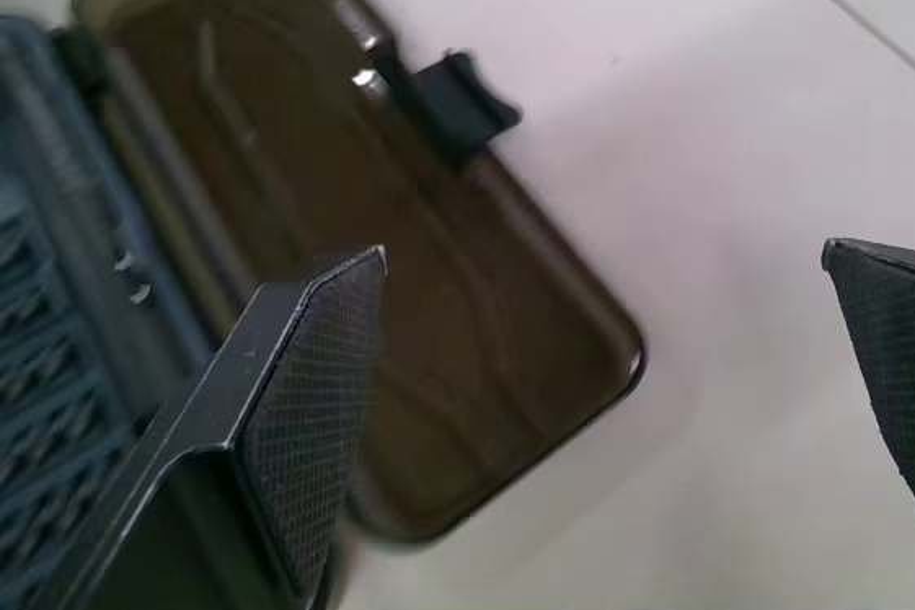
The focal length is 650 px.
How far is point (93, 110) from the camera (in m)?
0.192
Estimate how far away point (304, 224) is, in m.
0.177
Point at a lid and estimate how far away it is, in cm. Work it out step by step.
Location: (258, 123)
Edges: (201, 306), (431, 129)
Apparent size = √((431 − 201)² + (306 − 129)²) = 290 px
Physical size ≈ 7.9 cm
Depth = focal length × physical size ÷ apparent size = 650 × 7.9 ÷ 290 = 17.7 cm
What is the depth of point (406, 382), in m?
0.156
